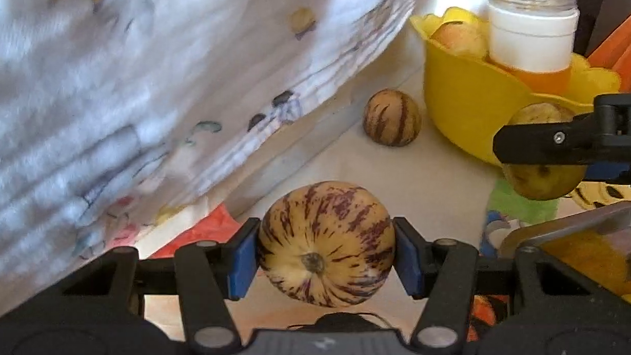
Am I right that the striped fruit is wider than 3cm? yep
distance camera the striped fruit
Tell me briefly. From where the picture was taken, the striped fruit is about 12.0cm away.
